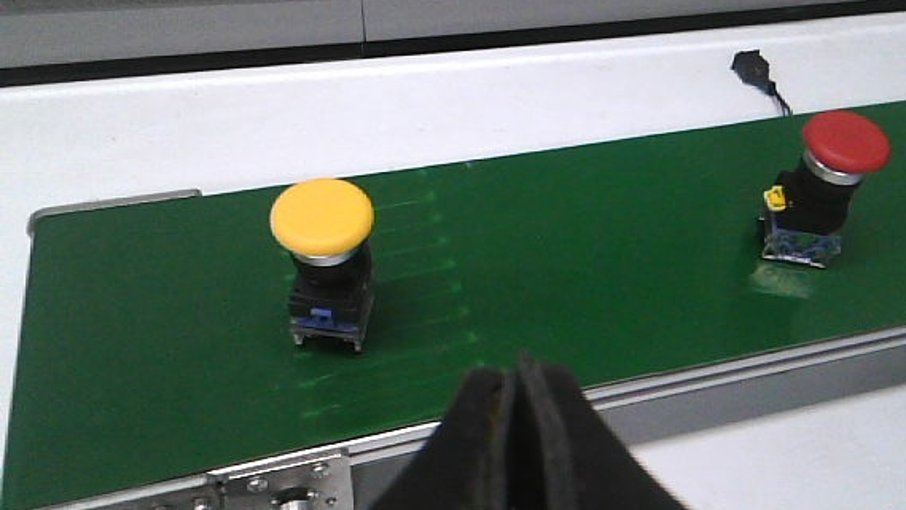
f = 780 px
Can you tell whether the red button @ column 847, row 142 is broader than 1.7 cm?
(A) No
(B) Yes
B
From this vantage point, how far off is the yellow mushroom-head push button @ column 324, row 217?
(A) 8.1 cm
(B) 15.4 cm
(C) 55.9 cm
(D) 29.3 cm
D
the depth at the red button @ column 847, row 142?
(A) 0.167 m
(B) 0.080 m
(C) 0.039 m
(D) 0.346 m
D
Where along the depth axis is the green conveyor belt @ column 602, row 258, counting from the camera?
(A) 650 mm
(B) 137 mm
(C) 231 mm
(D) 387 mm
D
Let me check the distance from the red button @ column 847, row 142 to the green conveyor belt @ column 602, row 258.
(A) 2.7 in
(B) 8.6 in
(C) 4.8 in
C
